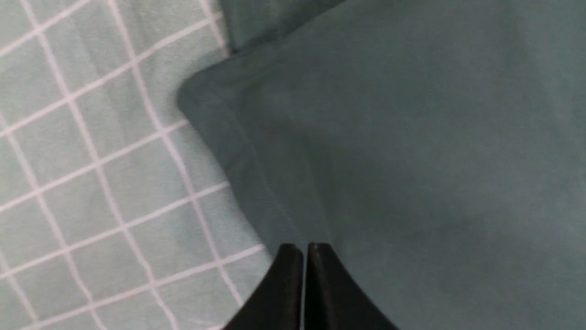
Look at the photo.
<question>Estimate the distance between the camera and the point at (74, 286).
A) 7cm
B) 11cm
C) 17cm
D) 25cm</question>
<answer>D</answer>
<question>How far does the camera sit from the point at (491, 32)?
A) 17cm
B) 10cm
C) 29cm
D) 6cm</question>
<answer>A</answer>
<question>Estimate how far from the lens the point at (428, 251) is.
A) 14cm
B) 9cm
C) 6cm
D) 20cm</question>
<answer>D</answer>
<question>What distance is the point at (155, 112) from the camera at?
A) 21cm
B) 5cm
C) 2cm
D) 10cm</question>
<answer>A</answer>
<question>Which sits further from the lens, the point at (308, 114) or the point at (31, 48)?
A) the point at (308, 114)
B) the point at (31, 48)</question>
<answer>B</answer>
